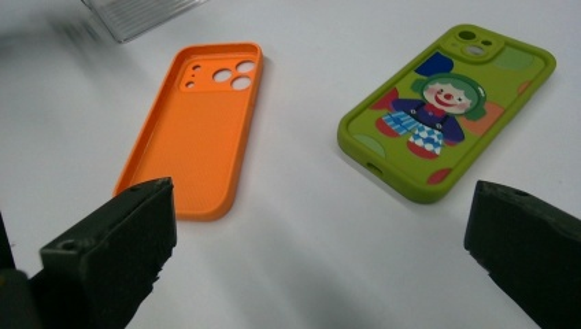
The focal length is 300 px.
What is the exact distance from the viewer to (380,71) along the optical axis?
22.8cm

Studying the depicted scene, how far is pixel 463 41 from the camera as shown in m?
0.220

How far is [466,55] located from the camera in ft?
0.692

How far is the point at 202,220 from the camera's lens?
0.175 meters

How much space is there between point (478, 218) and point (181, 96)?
0.732ft

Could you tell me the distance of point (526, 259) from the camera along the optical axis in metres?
0.068

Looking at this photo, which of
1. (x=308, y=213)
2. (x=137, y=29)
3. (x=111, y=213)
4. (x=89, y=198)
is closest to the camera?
(x=111, y=213)

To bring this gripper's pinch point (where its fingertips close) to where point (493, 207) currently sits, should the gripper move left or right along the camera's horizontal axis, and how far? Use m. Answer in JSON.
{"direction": "right", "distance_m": 0.043}

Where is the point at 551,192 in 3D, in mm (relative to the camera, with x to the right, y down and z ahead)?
(140, 15, 158)

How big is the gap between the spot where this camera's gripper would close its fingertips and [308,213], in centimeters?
6.2

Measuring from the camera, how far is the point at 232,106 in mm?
226

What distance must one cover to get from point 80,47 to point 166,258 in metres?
0.329

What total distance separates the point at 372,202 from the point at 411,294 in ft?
0.165

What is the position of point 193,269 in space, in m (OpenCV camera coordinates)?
(-0.052, 0.057, 0.161)

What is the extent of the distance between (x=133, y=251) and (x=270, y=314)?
0.098m

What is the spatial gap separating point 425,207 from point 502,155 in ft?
0.197

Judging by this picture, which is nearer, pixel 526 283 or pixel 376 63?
pixel 526 283

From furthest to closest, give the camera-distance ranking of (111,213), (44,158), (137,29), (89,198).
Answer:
(137,29) → (44,158) → (89,198) → (111,213)

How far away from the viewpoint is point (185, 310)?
150mm

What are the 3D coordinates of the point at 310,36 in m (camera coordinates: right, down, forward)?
(0.018, -0.115, 0.266)

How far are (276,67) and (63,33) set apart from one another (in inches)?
10.30

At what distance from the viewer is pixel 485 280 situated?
5.47 inches

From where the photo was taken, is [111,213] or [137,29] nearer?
[111,213]

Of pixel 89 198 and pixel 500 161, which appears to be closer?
pixel 500 161

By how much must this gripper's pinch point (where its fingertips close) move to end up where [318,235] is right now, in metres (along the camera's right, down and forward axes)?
(0.007, 0.032, 0.050)

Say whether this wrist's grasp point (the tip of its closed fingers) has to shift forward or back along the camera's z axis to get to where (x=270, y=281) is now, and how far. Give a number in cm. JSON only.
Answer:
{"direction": "forward", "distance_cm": 4.0}

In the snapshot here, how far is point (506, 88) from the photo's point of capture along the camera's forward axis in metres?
0.191
